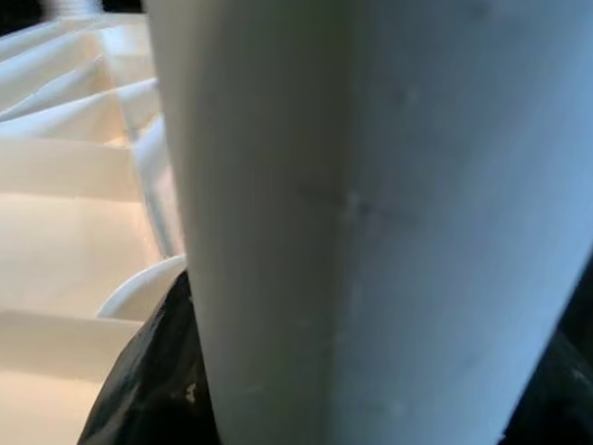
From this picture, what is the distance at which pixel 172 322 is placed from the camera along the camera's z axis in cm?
6.5

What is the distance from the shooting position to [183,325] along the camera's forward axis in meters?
0.065

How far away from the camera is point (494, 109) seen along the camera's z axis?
0.042 metres

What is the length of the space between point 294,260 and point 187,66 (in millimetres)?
23

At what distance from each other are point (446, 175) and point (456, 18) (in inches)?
0.56

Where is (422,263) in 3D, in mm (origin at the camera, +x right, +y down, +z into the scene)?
(14, 4, 49)

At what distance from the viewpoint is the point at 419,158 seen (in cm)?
4.4

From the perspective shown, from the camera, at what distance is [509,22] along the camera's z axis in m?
0.039

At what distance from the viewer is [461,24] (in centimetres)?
3.9

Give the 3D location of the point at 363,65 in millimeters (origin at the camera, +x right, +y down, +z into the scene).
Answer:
(6, -14, 40)

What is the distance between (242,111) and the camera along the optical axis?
0.044 metres

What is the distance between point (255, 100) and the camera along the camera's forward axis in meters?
0.043

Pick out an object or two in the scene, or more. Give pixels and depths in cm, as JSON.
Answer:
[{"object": "leg", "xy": [380, 175], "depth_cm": 4.4}]
